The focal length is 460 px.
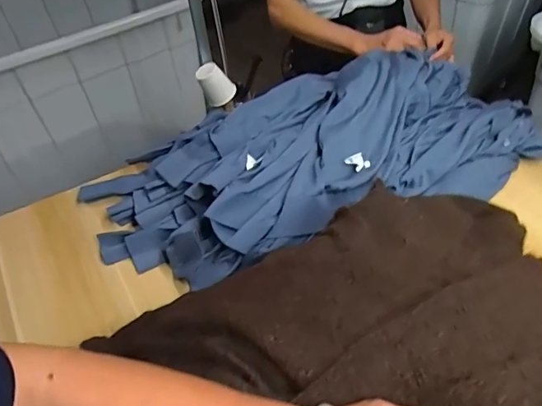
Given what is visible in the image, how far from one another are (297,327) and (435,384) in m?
0.134

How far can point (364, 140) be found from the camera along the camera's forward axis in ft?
2.570

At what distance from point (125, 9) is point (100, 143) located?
0.524 m

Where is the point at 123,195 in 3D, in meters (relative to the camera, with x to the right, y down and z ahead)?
(-0.276, -0.014, 0.890)

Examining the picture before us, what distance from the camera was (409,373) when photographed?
0.409 metres

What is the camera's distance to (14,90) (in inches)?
47.98

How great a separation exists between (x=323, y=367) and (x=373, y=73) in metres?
0.625

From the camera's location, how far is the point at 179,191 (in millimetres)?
830

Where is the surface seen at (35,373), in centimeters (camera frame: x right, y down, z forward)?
(-15.8, 11.5, 31.8)

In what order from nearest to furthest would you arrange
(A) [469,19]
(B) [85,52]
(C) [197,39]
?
(B) [85,52], (C) [197,39], (A) [469,19]

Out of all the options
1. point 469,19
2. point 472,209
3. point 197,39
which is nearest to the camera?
point 472,209

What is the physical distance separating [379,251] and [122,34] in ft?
3.630

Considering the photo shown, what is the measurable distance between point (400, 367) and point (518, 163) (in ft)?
2.045

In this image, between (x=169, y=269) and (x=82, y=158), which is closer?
(x=169, y=269)

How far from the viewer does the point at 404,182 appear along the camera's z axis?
2.578 feet

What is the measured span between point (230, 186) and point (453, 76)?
23.10 inches

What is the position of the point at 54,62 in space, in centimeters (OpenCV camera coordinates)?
(-56.5, -36.8, 126.1)

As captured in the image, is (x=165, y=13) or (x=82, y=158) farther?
(x=82, y=158)

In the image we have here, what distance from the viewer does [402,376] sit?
409 millimetres

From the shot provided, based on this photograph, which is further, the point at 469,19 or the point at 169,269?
the point at 469,19

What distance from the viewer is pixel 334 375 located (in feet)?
1.337

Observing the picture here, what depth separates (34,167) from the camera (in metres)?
1.447

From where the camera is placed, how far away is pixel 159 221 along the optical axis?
81.2 centimetres
